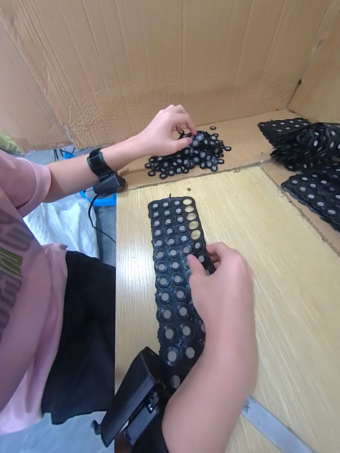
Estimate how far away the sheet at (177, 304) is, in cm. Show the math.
Edges: (163, 198), (178, 386)
True size ≈ 31.0 cm
Size in the image = √((178 - 163)² + (386 - 198)²) = 189 px
Focal length ≈ 150 px
Distance from the camera = focal length × true size / size in the image = 150 × 31.0 / 189 = 24.6 cm
